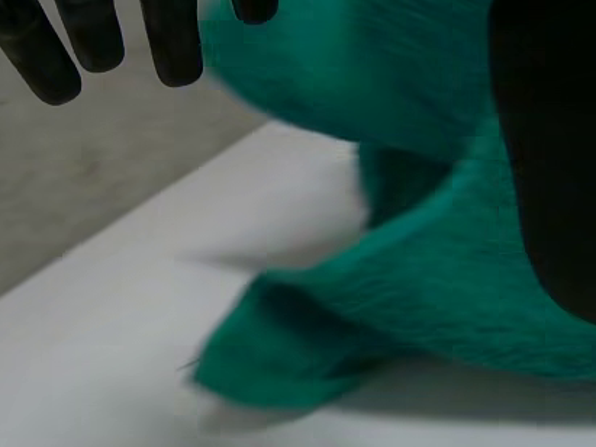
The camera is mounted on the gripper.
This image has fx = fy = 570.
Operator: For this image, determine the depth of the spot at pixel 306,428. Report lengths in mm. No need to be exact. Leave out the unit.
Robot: 239
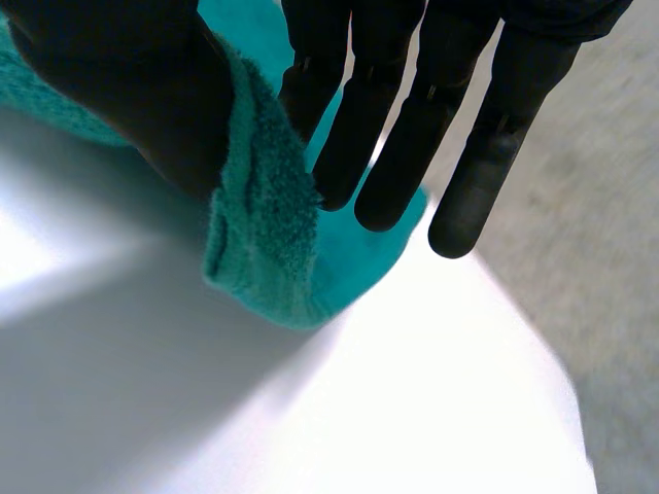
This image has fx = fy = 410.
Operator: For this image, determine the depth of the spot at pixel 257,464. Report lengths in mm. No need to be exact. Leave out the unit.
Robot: 171
